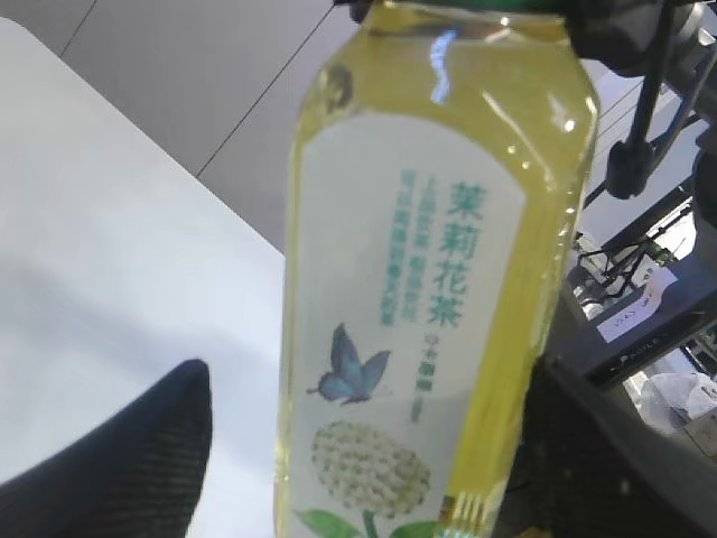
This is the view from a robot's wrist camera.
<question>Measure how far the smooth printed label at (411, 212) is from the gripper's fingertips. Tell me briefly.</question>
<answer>Around 0.049 meters, I'd say.</answer>
